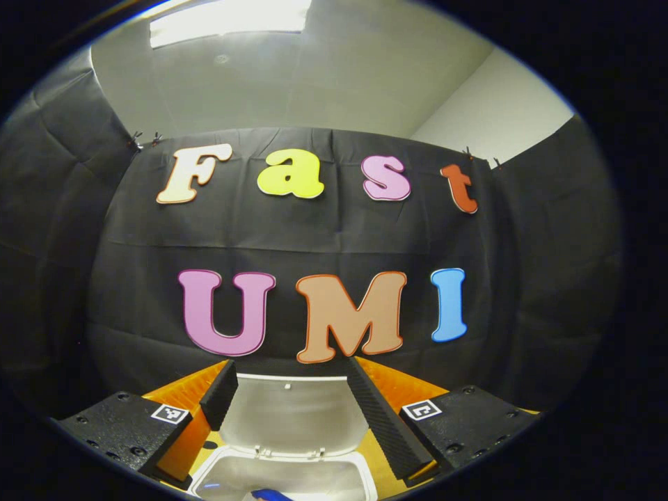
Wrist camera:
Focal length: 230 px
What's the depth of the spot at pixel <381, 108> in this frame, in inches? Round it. It's 64 inches away.
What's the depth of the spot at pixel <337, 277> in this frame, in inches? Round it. It's 24 inches away.
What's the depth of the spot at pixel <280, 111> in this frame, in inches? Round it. It's 61 inches away.
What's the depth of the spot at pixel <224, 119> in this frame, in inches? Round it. It's 59 inches away.
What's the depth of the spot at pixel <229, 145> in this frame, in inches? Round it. It's 27 inches away.
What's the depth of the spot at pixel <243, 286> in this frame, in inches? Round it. It's 21 inches away.
